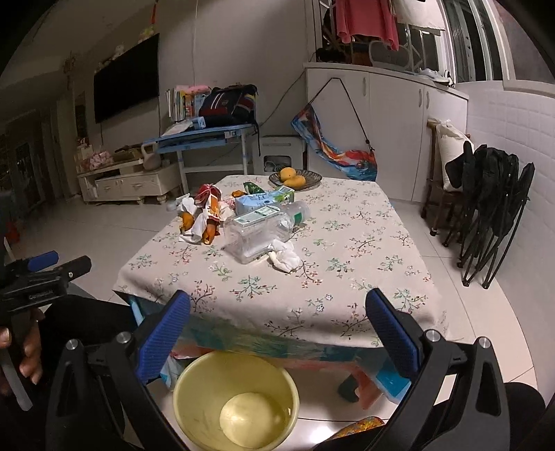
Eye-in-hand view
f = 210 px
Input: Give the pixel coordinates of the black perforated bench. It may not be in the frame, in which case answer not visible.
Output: not visible
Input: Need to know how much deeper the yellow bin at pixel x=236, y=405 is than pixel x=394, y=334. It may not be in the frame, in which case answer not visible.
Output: about 337 millimetres
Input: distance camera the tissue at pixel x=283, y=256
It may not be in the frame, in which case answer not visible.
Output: about 295 millimetres
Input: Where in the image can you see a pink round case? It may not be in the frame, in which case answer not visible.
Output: not visible
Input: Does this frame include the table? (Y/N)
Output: Y
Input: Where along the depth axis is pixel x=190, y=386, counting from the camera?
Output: about 302 millimetres
